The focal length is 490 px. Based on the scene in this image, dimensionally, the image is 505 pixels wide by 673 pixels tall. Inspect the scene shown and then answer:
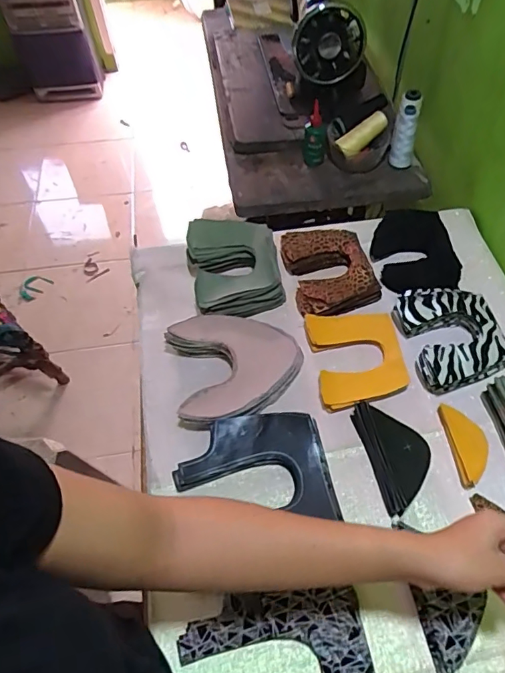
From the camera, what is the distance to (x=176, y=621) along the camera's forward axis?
52.3cm

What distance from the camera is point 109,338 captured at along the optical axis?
176.8 cm

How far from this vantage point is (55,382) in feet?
5.336

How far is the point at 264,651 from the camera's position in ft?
1.638

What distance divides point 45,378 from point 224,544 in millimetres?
1380

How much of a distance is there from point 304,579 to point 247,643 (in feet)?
0.595

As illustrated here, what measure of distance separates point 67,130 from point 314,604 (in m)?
2.609

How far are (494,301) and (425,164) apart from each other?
40.7cm

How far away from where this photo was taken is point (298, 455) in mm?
604

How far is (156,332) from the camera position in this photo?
0.777 m

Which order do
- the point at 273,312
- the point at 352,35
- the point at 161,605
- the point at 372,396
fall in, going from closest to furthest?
the point at 161,605, the point at 372,396, the point at 273,312, the point at 352,35

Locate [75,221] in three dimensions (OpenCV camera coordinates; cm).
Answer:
(-75.9, -49.1, 222.7)

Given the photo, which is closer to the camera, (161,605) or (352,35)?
(161,605)

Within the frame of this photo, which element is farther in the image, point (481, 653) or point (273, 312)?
point (273, 312)

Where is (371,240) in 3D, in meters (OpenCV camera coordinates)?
(0.213, -0.169, 0.867)

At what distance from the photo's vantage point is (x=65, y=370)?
1.660m

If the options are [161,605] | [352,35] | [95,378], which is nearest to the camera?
[161,605]

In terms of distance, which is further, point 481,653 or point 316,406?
point 316,406

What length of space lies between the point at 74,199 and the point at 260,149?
1517 millimetres

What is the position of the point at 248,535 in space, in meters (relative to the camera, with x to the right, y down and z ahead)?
(-0.003, 0.157, 0.379)

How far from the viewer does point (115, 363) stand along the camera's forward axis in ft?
5.480

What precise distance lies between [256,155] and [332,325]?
18.66 inches

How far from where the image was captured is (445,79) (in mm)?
983
